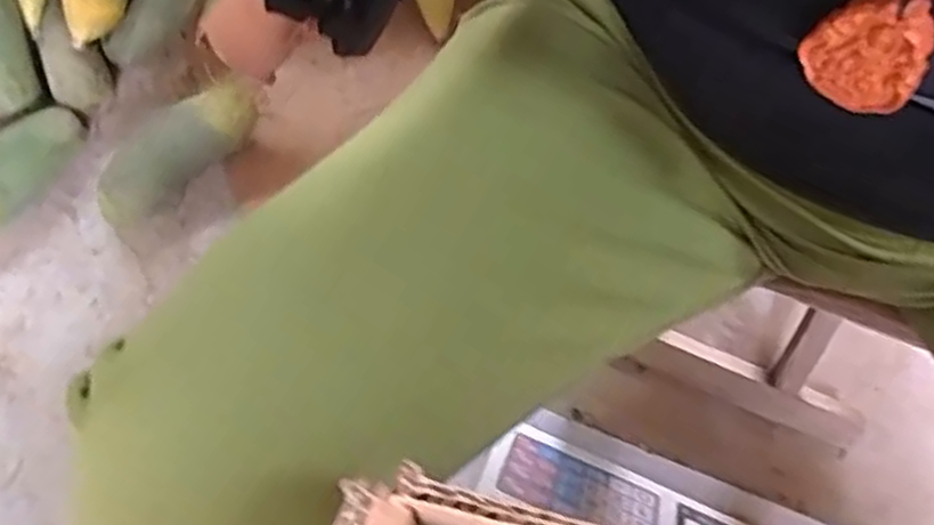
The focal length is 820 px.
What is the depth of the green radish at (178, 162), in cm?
71.8
